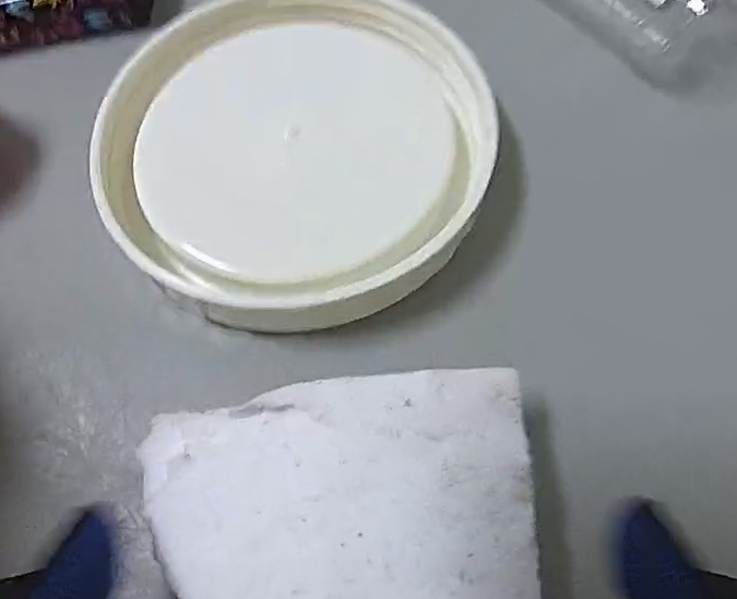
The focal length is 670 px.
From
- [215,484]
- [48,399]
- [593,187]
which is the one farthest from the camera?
[593,187]

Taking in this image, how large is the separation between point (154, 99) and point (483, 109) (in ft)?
0.271

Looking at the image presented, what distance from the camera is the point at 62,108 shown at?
0.175 meters

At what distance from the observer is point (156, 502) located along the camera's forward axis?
0.116 meters

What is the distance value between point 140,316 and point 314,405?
0.180ft

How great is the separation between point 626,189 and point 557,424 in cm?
6.5

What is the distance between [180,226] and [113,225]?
0.052 feet

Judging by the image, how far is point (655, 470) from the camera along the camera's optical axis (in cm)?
13.4

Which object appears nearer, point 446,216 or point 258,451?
point 258,451

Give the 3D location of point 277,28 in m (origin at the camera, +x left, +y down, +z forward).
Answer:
(0.024, -0.073, 0.169)

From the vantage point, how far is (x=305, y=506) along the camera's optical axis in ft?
0.366

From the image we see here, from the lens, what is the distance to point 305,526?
0.110 m

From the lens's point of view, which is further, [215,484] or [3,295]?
[3,295]

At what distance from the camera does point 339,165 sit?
152mm

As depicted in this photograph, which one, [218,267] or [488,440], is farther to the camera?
[218,267]

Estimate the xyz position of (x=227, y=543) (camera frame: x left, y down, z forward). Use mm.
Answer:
(25, 43, 110)

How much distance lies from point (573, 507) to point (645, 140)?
100mm

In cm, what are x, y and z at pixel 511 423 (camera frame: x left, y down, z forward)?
(-2.6, 2.2, 11.8)

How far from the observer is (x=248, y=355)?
0.146m

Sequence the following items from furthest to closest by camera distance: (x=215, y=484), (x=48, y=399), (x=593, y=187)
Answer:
(x=593, y=187)
(x=48, y=399)
(x=215, y=484)

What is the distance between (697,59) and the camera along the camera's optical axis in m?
0.182

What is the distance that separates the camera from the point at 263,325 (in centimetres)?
14.4

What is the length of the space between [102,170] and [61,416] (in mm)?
58
